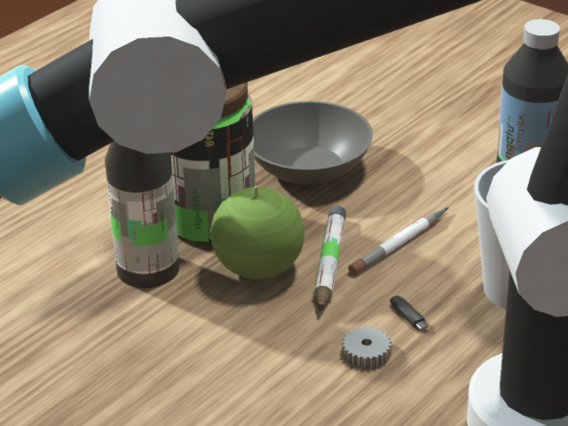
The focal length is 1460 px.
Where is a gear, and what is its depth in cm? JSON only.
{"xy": [366, 347], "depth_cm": 111.5}
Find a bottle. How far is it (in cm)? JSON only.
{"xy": [142, 216], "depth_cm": 115.6}
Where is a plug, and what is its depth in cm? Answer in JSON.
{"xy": [408, 312], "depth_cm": 115.2}
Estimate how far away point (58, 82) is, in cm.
84.6
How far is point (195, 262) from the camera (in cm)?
122.5
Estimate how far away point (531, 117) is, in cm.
127.0
